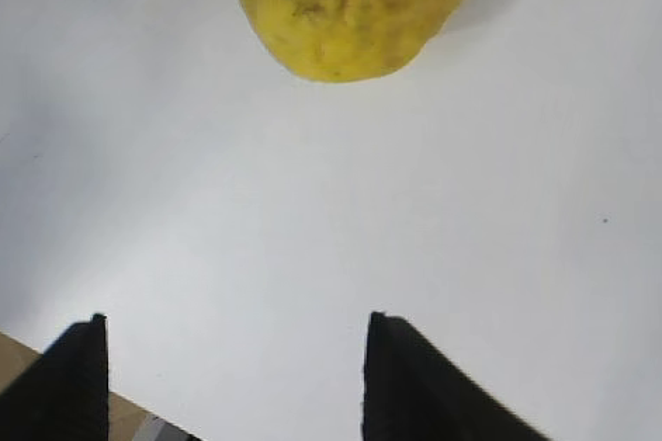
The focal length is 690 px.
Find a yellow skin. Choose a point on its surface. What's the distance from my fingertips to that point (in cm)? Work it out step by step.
Where the fingertips would meet: pixel (231, 364), depth ≈ 12.1 cm
Yellow skin: pixel (364, 31), depth ≈ 21.7 cm
Ahead = object depth - fingertip depth = 21.7 - 12.1 = 9.6 cm
Right of the fingertips ≈ 4.1 cm
Down from the fingertips ≈ -8.5 cm
Distance = √(ahead² + right² + down²) = √(9.6² + 4.1² + (-8.5)²) = 13.5 cm
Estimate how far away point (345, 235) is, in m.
0.294
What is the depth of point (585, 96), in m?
0.244
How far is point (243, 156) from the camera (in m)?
0.306
